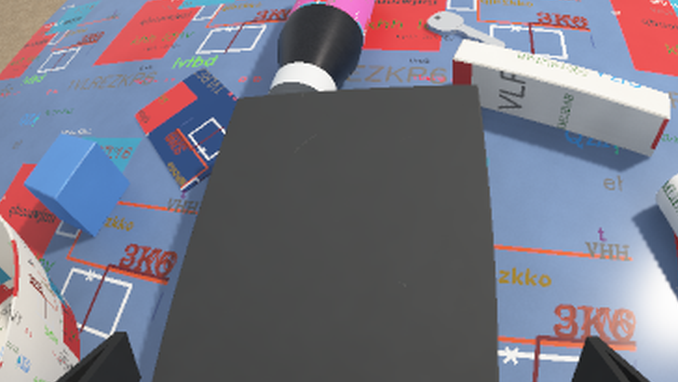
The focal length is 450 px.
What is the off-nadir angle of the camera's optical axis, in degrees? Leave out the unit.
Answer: 38
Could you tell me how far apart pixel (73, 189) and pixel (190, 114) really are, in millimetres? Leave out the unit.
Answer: 82
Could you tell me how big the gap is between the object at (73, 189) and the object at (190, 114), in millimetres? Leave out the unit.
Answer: 22
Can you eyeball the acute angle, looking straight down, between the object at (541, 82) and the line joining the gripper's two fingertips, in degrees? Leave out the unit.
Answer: 27
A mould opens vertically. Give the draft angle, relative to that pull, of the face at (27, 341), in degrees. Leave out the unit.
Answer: 10
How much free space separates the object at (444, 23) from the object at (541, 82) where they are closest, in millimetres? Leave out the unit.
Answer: 30
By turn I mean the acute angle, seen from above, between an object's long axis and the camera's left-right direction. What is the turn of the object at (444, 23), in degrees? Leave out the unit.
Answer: 48
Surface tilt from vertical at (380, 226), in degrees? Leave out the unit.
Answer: 90
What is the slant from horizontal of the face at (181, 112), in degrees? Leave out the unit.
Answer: 0
